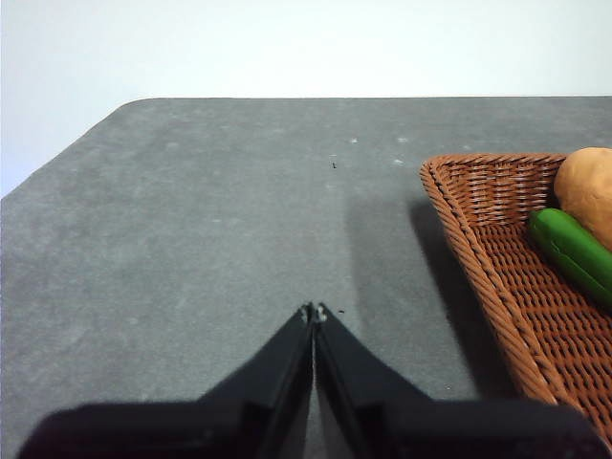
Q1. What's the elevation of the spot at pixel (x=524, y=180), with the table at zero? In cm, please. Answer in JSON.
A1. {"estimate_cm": 4.3}

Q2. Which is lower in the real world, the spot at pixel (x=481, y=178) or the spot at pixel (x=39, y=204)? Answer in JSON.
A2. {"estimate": "spot at pixel (x=39, y=204)"}

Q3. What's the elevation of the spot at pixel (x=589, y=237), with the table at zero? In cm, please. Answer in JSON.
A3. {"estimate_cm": 4.1}

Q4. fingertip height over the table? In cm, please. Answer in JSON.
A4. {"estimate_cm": 11.9}

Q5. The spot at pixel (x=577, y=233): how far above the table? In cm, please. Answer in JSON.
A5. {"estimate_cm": 4.2}

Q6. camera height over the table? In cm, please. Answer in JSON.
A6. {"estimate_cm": 21.0}

